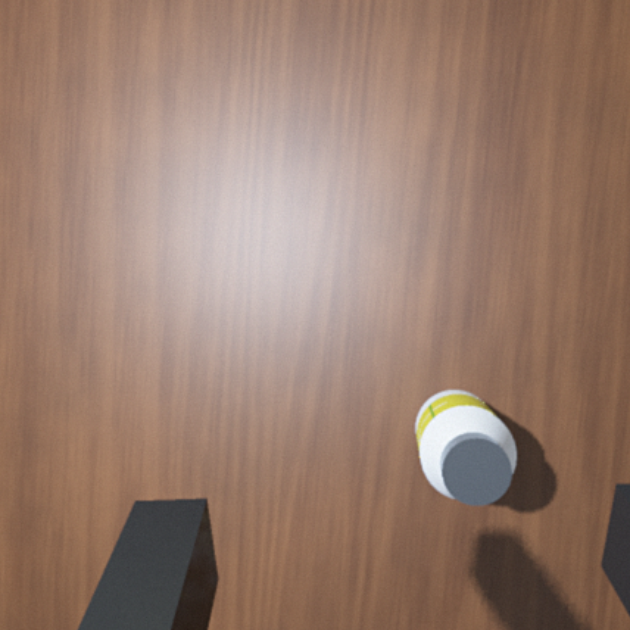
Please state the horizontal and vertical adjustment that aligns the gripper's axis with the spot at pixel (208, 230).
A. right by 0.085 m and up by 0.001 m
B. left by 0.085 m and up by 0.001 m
B. left by 0.085 m and up by 0.001 m
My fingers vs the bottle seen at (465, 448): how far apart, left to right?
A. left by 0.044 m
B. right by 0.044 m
B. right by 0.044 m
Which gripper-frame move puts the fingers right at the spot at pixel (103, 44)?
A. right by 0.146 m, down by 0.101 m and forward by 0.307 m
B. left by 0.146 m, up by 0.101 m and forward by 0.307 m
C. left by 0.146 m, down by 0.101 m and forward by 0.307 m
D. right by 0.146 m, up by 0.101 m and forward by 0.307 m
B. left by 0.146 m, up by 0.101 m and forward by 0.307 m
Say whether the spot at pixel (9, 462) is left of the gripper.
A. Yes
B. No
A. Yes
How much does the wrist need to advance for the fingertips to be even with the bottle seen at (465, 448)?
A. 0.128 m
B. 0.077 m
A. 0.128 m
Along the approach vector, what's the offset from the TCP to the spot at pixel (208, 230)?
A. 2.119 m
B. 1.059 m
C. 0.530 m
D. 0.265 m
D. 0.265 m
